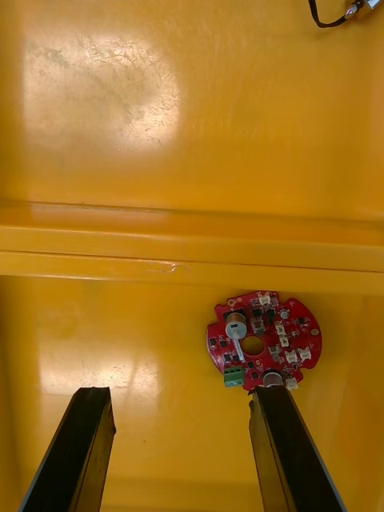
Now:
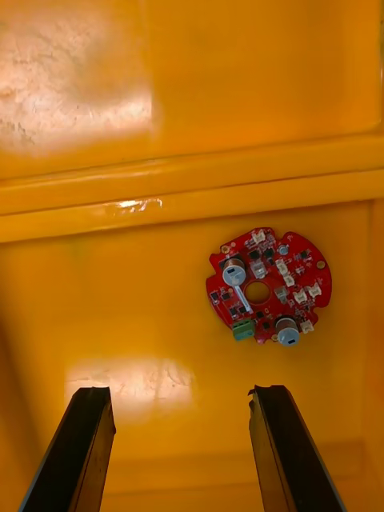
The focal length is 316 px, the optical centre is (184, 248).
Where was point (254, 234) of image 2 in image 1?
[261, 295]
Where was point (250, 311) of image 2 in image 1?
[243, 360]
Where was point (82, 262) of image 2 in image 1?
[94, 289]
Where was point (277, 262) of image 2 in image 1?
[276, 322]
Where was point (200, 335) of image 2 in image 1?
[192, 373]
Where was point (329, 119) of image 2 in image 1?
[346, 204]
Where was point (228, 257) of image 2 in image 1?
[232, 310]
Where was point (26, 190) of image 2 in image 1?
[66, 235]
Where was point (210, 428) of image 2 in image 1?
[185, 458]
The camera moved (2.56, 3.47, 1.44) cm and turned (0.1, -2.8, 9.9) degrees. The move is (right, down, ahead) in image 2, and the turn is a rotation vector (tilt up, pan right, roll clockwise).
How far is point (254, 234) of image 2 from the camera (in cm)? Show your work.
Match in image 1: (261, 295)
Lens distortion: small
Without the rotation = (261, 295) rotated by (-0.1, 2.8, -9.9) degrees = (285, 281)
Shift in y = 281 - 234 = 47 px
Pixels from centre = 281 - 248 = 33 px
Depth = (focal length * move down - pixels from centre * move ahead) / shift = (316 * 3.47 - 33 * 1.44) / 47 = (1096.52 - 47.52) / 47 = 1049 / 47 = 22.3 cm
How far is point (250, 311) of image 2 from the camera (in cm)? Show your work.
Match in image 1: (243, 360)
Lens distortion: small
Without the rotation = (243, 360) rotated by (-0.1, 2.8, -9.9) degrees = (278, 349)
Shift in y = 349 - 311 = 38 px
Pixels from centre = 349 - 248 = 101 px
Depth = (focal length * move down - pixels from centre * move ahead) / shift = (316 * 3.47 - 101 * 1.44) / 38 = (1096.52 - 145.44) / 38 = 951.08 / 38 = 25.0 cm
